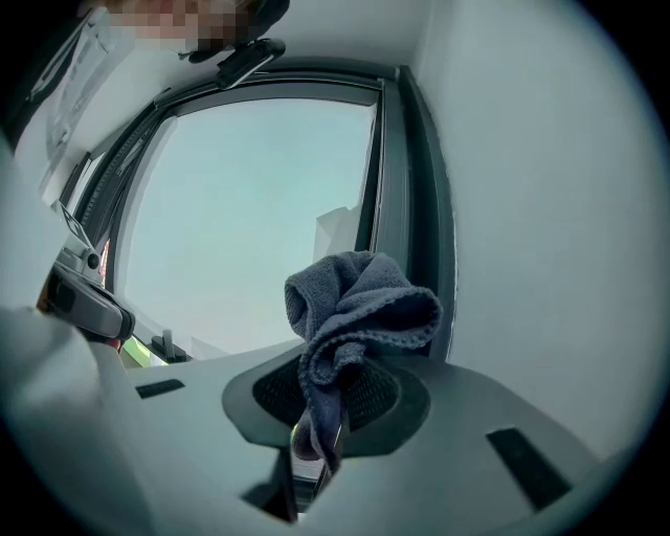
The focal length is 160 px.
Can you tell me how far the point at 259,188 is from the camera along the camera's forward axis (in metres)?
0.312

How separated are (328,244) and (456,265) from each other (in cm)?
20.4

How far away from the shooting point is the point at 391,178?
0.152m

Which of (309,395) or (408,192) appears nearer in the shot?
(309,395)

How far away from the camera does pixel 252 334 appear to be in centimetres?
28.7

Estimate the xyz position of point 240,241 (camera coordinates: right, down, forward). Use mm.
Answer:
(-198, -48, 304)

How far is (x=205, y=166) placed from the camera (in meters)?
0.311

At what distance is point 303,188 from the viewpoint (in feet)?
1.028

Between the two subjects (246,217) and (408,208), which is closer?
(408,208)

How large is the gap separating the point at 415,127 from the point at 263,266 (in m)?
0.346

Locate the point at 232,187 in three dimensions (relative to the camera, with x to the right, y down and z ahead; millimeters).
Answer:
(-236, -178, 311)

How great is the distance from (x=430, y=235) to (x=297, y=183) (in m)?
0.291

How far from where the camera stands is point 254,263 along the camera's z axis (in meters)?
0.299

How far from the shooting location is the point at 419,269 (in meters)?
0.126

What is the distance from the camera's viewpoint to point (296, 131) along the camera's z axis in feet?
1.070

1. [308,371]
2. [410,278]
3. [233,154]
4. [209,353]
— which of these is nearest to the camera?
[308,371]

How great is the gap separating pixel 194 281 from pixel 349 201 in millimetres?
392

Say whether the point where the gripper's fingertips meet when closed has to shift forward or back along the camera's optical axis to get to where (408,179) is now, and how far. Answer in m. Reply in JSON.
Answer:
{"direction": "forward", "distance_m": 0.044}

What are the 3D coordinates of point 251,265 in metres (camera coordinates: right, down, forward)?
(-0.167, 0.002, 0.299)

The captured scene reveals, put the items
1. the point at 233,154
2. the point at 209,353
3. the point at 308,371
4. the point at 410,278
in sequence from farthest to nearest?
the point at 233,154
the point at 209,353
the point at 410,278
the point at 308,371

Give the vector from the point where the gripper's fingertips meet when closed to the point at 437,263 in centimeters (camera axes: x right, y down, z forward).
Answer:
(8.7, -5.4, 0.4)

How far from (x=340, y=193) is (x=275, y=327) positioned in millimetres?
301

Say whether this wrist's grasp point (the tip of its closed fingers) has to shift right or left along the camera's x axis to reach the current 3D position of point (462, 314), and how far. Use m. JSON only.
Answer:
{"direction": "right", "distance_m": 0.098}

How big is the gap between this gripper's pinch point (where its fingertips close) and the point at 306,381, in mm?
34

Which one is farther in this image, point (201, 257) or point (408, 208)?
point (201, 257)

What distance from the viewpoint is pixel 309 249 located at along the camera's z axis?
0.299 meters

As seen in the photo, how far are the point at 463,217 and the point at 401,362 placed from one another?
0.119 m
